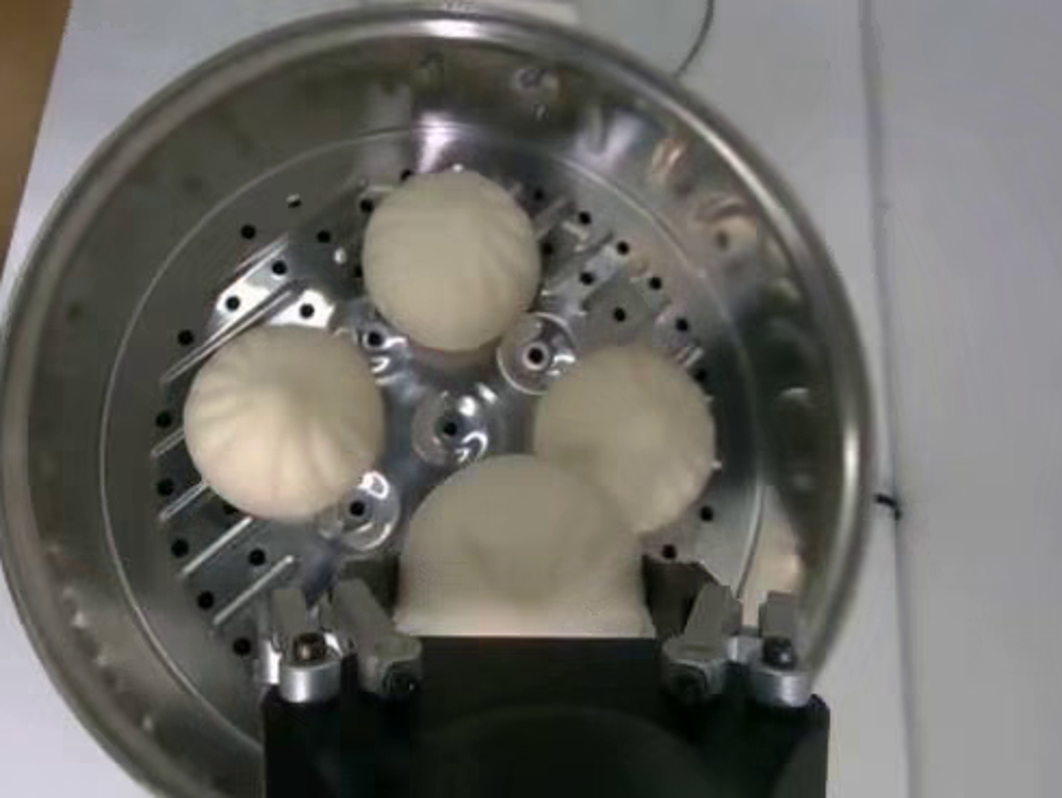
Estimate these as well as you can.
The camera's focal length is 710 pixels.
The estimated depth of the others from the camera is 10.9 inches.
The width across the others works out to 2.8 inches.
